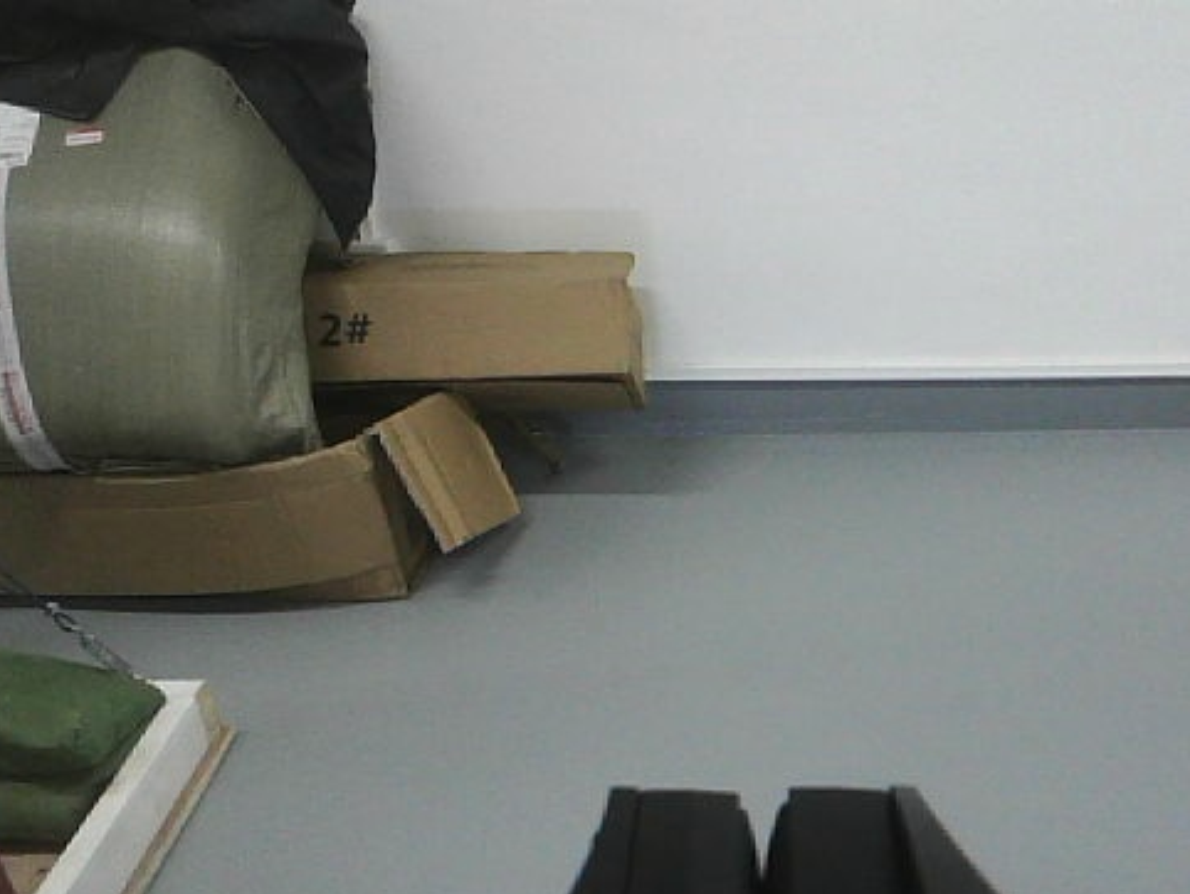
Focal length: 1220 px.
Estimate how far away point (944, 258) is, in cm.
211.4
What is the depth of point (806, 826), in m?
0.125
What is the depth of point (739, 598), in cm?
181.7
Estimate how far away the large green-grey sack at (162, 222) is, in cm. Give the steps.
Physical span ≈ 58.3 cm
Opposite edges: (162, 50), (162, 465)
Apparent span = 465 - 50 = 415 px
Depth = focal length · physical span / apparent span = 1220 · 58.3 / 415 = 171.4 cm
